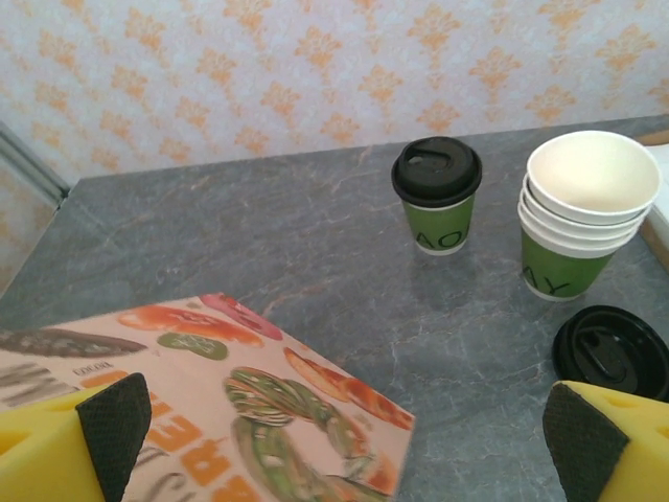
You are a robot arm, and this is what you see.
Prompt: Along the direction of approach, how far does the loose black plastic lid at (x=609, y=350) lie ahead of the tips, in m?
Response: 0.209 m

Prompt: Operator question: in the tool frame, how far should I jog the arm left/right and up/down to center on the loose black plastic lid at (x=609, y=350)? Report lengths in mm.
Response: right by 236 mm; down by 162 mm

